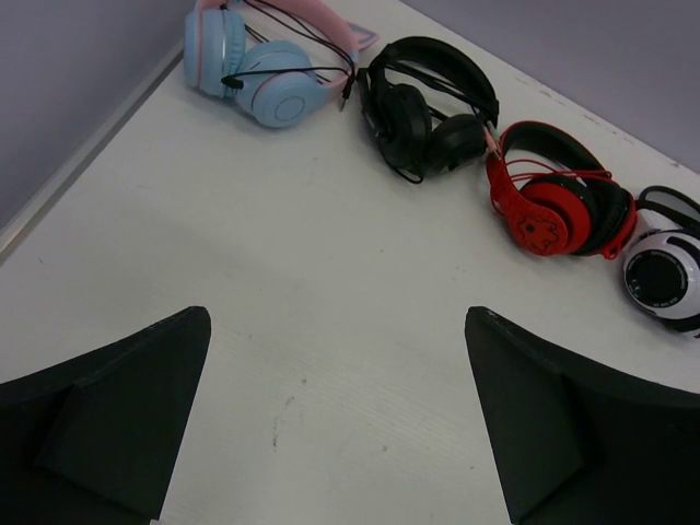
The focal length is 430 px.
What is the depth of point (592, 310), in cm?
49.1
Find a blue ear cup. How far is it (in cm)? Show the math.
Position in the image: (222, 38)
Opposite edges: (185, 51), (243, 54)
Size in pixels = √((243 - 185)² + (54 - 51)²) = 58 px
True size ≈ 5.3 cm
Distance = focal length · true size / size in pixels = 430 · 5.3 / 58 = 39.3 cm
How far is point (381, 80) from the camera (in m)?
0.456
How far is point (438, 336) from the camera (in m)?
0.426
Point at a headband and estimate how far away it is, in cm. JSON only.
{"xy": [351, 37], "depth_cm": 49.8}
